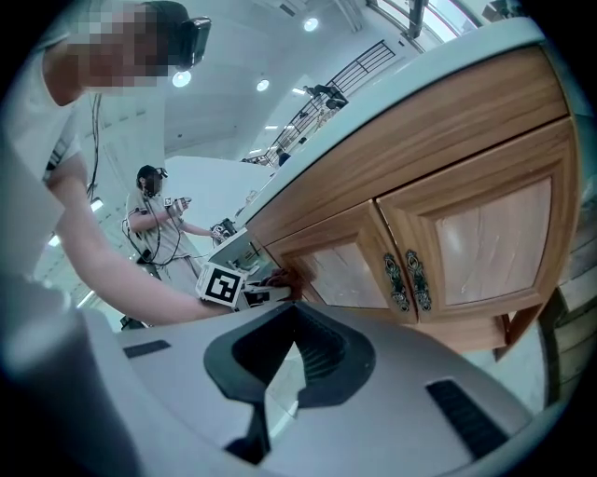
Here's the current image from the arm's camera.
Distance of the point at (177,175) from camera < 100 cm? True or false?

false

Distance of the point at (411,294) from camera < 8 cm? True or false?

false

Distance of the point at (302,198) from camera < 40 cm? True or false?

true

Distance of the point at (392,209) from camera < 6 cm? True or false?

false

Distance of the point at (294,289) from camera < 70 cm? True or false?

true

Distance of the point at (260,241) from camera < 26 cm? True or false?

false

